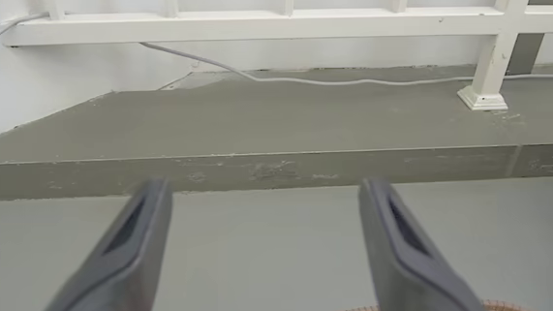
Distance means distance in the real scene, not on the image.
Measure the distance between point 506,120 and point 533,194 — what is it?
146 mm

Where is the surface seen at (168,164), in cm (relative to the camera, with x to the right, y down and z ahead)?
(-18.0, 1.4, 77.1)

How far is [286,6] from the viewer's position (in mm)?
781

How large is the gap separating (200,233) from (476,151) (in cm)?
48.2

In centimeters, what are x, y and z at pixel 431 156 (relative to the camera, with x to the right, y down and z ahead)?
(26.2, 0.1, 81.6)

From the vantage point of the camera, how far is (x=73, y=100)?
0.898 metres

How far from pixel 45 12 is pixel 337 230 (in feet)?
1.957

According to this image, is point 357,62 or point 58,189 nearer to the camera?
point 58,189

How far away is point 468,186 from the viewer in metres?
0.838

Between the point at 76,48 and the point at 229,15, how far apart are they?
0.990 feet

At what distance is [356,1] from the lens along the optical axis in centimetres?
102.7

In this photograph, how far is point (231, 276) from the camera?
2.167 feet

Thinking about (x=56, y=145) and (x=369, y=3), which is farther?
(x=369, y=3)

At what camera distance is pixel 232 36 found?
0.794 metres

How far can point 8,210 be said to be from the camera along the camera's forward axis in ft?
2.487

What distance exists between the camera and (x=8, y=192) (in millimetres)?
770

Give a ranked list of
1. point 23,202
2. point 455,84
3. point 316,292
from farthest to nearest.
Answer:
point 455,84
point 23,202
point 316,292

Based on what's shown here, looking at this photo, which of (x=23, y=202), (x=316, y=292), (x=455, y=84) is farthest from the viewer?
(x=455, y=84)

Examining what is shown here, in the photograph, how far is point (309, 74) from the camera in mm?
1044

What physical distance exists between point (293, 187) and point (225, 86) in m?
0.293

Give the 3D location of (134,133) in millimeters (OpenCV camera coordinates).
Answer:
(-255, -40, 828)

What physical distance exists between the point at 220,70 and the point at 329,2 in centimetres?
27.6

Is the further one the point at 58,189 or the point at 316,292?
the point at 58,189
